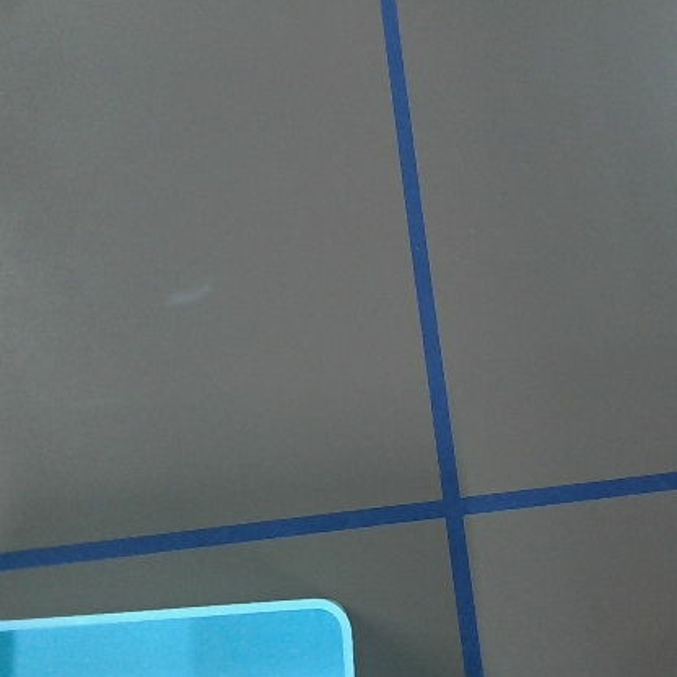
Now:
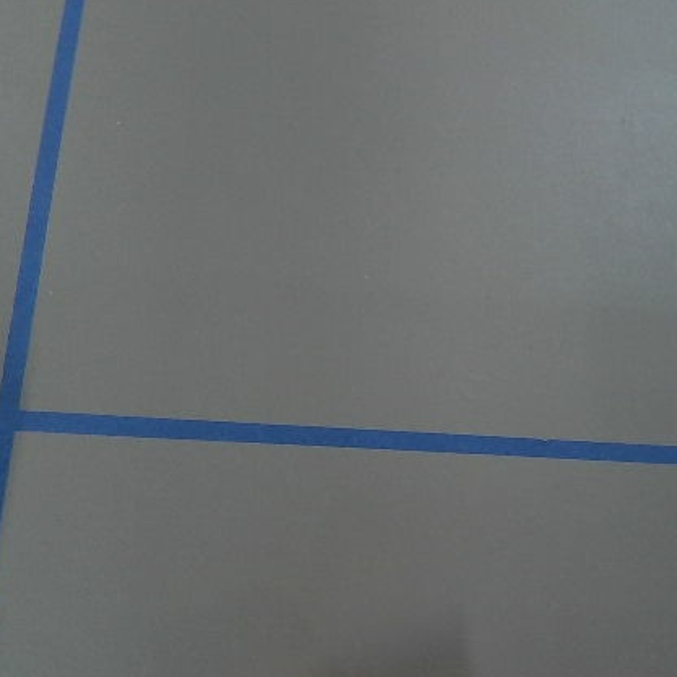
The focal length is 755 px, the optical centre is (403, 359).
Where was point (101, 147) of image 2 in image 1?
[463, 256]
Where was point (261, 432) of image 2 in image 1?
[661, 481]
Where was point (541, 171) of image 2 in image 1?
out of view
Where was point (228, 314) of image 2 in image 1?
[607, 383]
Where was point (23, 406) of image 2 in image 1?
[463, 493]
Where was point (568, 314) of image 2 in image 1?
out of view
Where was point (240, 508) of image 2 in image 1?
[661, 550]
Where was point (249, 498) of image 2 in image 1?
[667, 540]
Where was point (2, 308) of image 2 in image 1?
[424, 413]
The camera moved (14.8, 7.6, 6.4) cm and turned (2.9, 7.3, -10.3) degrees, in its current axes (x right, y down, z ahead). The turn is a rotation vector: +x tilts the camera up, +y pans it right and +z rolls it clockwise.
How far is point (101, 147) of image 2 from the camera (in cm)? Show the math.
In image 1: (463, 256)
Lens distortion: small
Corrected for the turn = (463, 256) rotated by (-2.9, -7.3, 10.3) degrees = (381, 298)
Shift in x = 381 - 101 = 280 px
Pixels from centre = 381 - 403 = -22 px
Depth = (focal length × move right - pixels from centre × move ahead) / shift = (755 × 14.8 - (-22) × 6.4) / 280 = (11174 - (-140.8)) / 280 = 11314.8 / 280 = 40.4 cm
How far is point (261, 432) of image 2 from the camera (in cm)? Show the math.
In image 1: (661, 481)
Lens distortion: small
Corrected for the turn = (661, 481) rotated by (-2.9, -7.3, 10.3) degrees = (532, 551)
Shift in x = 532 - 261 = 271 px
Pixels from centre = 532 - 403 = 129 px
Depth = (focal length × move right - pixels from centre × move ahead) / shift = (755 × 14.8 - 129 × 6.4) / 271 = (11174 - 825.6) / 271 = 10348.4 / 271 = 38.2 cm
